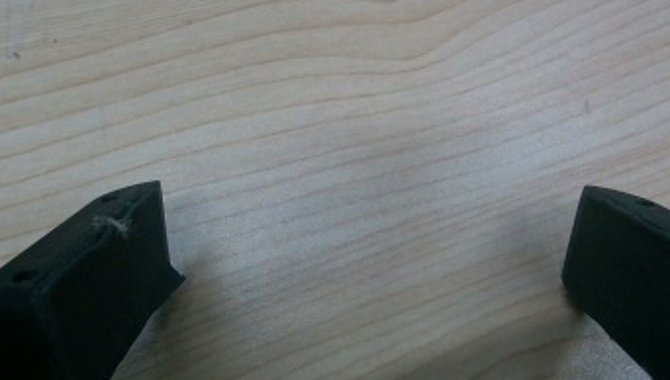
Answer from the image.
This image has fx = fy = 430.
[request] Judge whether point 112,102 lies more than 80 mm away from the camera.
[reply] yes
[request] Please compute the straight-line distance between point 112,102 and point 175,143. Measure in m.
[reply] 0.026 m
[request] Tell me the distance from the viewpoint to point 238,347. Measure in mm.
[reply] 94 mm
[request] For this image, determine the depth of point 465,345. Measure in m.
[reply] 0.093 m
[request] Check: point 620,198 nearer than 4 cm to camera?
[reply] no
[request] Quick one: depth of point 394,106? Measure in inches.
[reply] 4.8 in
